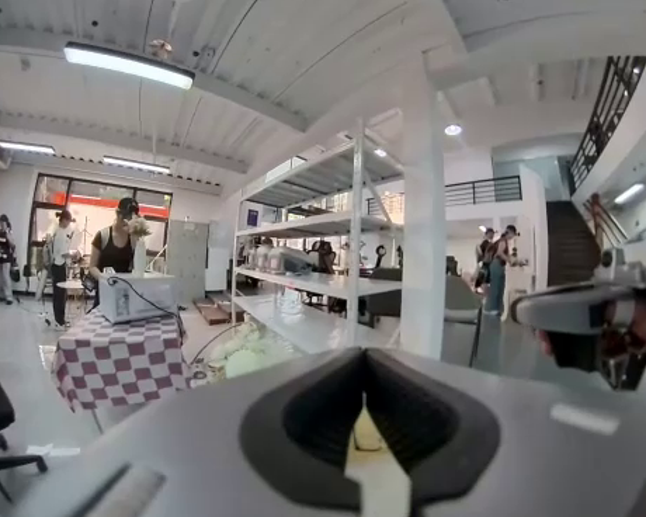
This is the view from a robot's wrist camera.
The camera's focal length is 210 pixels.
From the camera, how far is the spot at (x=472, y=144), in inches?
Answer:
roughly 216.3 inches
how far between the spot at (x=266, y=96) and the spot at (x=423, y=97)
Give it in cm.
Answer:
roughly 169.4 centimetres
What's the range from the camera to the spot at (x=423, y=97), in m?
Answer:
roughly 1.173 metres
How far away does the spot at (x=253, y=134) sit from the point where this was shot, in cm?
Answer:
roughly 280.6 centimetres
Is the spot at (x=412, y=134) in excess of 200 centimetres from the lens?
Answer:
no
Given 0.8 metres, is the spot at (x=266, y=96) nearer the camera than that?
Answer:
no
